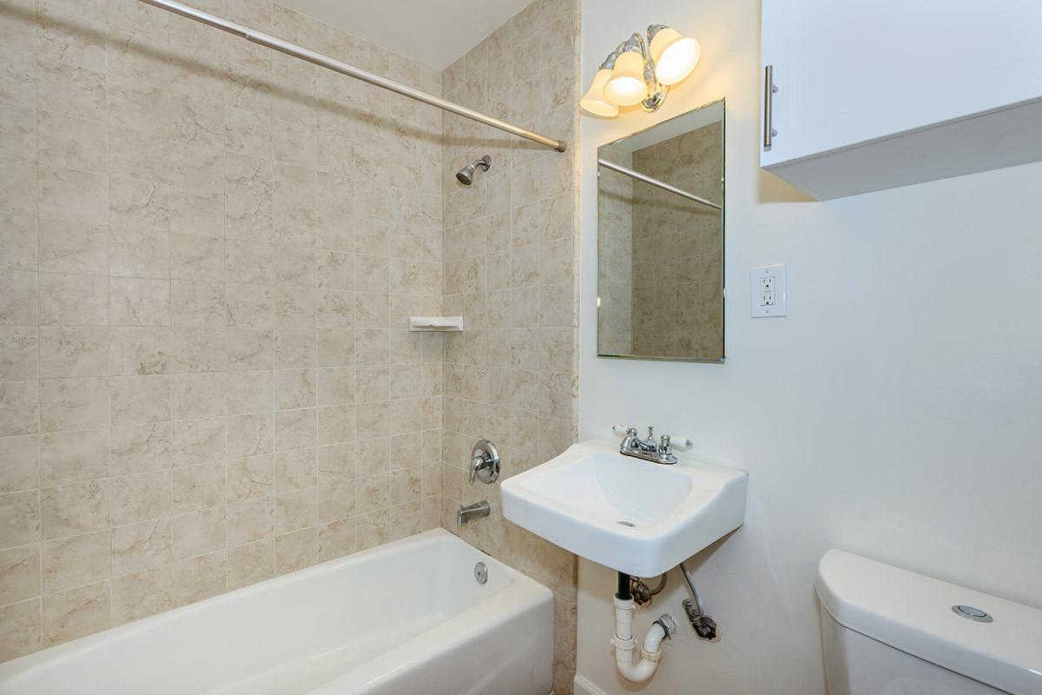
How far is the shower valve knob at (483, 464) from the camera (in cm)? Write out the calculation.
Endpoints: (485, 439), (485, 484)
True size: about 18.9 cm
Size in pixels = 484 - 439 = 45 px
Focal length: about 460 px
Depth = focal length * true size / size in pixels = 460 * 18.9 / 45 = 193.2 cm
